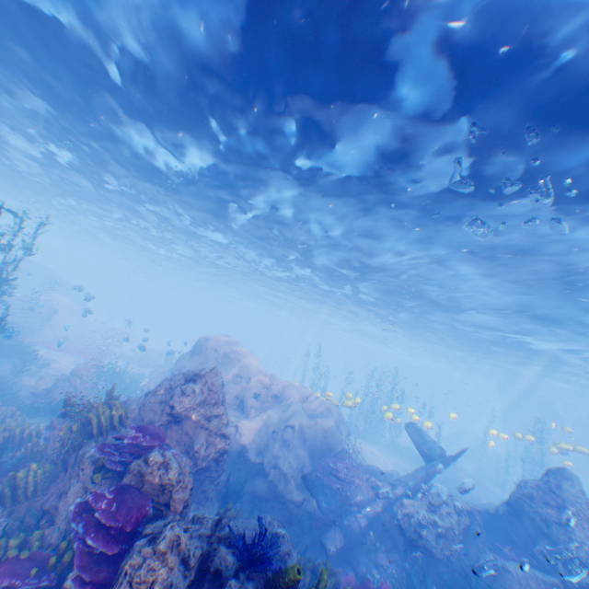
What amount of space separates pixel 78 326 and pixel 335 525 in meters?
30.7

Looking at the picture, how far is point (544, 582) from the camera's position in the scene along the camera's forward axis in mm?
9078

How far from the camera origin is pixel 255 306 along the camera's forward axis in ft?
199

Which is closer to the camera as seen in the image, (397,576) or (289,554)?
(289,554)

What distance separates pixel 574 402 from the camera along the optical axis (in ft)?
117

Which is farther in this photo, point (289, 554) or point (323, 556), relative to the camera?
point (323, 556)

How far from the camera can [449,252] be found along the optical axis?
13.9 m

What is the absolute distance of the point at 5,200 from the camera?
3753 centimetres

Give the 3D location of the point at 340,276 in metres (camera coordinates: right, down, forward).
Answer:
(3.61, -1.40, 22.91)

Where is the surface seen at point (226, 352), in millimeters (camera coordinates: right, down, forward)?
(-4192, 3564, 18250)

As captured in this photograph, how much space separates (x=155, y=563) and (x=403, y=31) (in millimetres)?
9724

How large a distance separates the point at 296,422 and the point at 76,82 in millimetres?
16643

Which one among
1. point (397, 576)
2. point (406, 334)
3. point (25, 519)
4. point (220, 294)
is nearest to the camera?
point (25, 519)

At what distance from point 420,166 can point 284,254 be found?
13728 millimetres

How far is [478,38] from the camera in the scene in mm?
5672

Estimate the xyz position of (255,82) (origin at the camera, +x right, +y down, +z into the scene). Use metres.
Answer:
(-1.10, -5.97, 8.28)

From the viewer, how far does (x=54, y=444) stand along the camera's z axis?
317 inches

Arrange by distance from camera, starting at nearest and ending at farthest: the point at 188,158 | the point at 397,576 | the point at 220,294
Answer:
the point at 397,576
the point at 188,158
the point at 220,294

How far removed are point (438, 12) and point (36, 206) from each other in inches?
1777

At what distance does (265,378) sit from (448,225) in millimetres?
12246

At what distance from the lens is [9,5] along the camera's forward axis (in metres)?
8.46

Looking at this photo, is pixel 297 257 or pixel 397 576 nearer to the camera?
pixel 397 576

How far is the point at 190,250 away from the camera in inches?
1232
